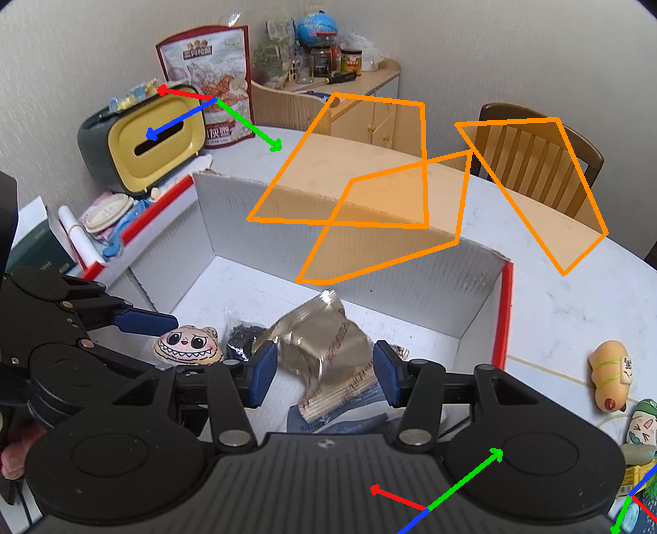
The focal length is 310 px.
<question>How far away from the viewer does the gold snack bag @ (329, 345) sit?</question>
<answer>I'd estimate 213 millimetres.</answer>
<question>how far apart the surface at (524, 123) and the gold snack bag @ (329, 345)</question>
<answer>I get 942 millimetres.</answer>
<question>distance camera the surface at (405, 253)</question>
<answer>221 millimetres or so.</answer>
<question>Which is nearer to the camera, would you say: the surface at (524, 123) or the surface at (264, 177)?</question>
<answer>Looks like the surface at (264, 177).</answer>
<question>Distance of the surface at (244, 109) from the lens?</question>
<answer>476 millimetres or so.</answer>
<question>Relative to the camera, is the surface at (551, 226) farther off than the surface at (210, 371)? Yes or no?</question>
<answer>yes</answer>
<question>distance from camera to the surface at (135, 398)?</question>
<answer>Looks like 68 millimetres.</answer>
